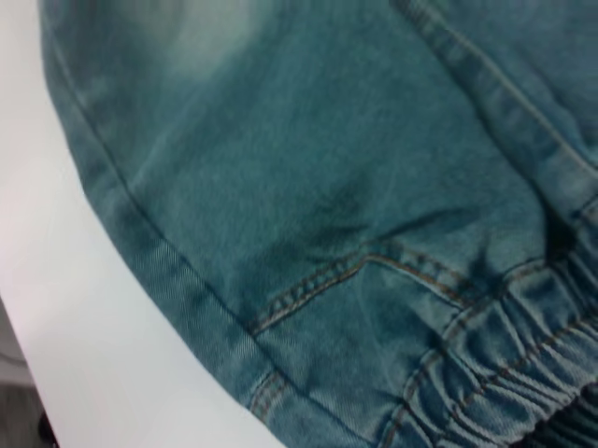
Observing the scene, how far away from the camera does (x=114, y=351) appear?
295 mm

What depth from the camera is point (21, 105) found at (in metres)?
0.396

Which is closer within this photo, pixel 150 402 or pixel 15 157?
pixel 150 402

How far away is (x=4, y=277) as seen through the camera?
34.5 cm

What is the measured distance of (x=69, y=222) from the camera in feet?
1.113

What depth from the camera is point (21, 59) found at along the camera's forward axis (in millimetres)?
414

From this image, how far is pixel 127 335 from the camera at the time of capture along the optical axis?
0.295 meters

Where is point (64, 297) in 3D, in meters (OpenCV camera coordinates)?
(-0.136, 0.041, 0.321)

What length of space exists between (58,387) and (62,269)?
6.7 cm

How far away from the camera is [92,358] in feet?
0.981

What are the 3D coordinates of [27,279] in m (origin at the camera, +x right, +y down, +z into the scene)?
(-0.164, 0.032, 0.337)

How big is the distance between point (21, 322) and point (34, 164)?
105mm

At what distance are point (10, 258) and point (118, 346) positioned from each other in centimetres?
10.7

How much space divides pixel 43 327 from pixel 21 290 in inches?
1.24

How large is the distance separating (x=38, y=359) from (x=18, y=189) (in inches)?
4.64

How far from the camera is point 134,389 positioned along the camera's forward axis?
28.3 centimetres

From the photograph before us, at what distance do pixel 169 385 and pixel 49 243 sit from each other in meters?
0.127

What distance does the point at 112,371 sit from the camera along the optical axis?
11.47 inches

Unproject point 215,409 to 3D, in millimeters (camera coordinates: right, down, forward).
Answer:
(-41, 85, 262)
